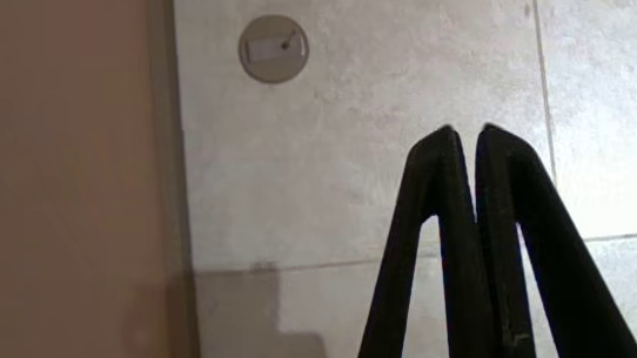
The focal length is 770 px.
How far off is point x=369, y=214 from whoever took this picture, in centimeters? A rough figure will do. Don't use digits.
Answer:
Sixty-four centimetres
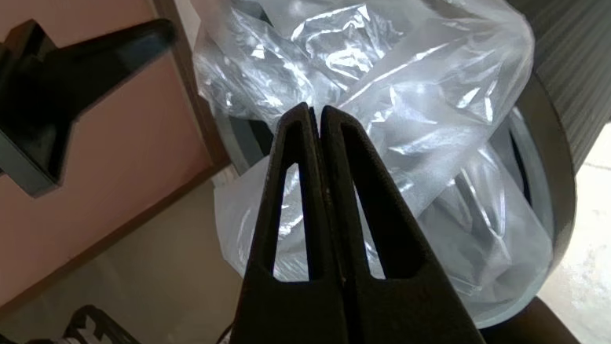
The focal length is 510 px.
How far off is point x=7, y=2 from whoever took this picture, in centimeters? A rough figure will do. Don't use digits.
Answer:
Seventy centimetres
